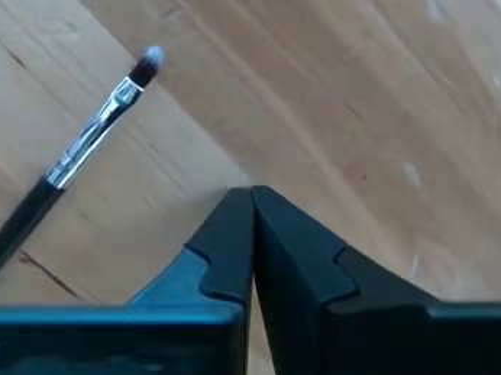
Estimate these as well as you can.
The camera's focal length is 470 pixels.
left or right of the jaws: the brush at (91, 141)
left

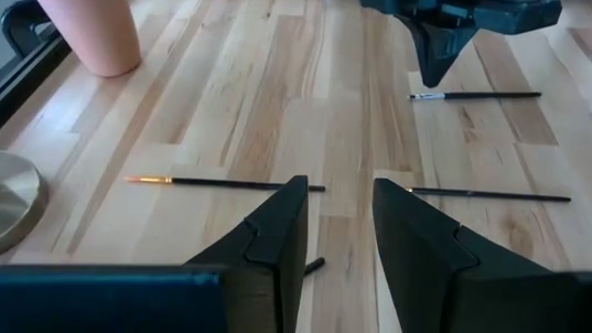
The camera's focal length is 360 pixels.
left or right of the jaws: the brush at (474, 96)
right

